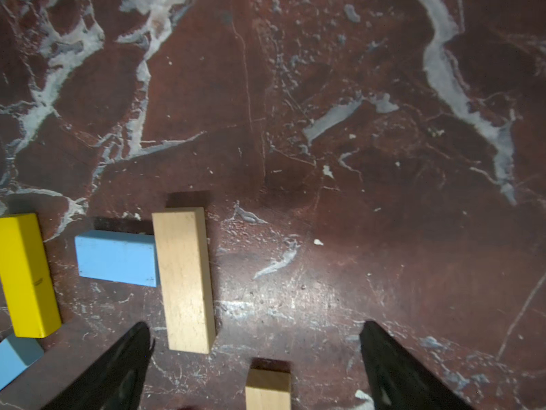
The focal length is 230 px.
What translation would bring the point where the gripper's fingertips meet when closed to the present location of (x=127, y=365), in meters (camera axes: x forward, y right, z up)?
(-0.020, -0.043, -0.002)

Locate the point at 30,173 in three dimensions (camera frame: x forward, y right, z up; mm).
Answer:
(160, -185, 23)

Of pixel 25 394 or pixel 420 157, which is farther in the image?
pixel 25 394

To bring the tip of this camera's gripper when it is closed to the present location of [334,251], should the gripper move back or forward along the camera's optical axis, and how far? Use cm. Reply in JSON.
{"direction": "forward", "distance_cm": 4.9}

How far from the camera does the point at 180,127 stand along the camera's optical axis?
141 mm

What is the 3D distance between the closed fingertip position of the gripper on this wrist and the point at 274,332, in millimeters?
71

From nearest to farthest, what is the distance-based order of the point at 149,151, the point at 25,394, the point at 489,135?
the point at 489,135 < the point at 149,151 < the point at 25,394

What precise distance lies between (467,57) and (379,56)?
0.132 ft

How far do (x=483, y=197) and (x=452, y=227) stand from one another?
20 mm

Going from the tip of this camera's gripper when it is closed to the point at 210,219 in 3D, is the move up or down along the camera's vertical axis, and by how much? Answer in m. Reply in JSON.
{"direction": "up", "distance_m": 0.040}

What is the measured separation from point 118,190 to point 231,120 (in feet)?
0.308

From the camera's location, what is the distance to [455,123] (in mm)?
126

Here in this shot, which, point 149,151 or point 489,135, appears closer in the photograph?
point 489,135

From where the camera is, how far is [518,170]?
0.127 meters

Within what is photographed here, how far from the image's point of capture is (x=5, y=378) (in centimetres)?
18.0

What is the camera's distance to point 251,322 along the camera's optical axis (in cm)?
15.9

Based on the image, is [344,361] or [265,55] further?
[344,361]

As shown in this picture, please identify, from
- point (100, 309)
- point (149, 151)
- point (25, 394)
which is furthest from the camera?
point (25, 394)

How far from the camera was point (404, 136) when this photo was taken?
0.425 feet

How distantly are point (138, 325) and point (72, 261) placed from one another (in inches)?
5.38

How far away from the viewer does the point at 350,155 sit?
0.134m

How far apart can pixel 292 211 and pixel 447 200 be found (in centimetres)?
8.3

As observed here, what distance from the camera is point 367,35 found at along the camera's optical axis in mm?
123

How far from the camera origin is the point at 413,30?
12.0cm

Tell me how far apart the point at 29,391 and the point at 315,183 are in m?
0.316

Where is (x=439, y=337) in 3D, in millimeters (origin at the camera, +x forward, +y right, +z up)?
(147, 98, -73)

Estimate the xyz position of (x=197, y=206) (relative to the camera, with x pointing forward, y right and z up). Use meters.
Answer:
(0.149, -0.051, -0.001)
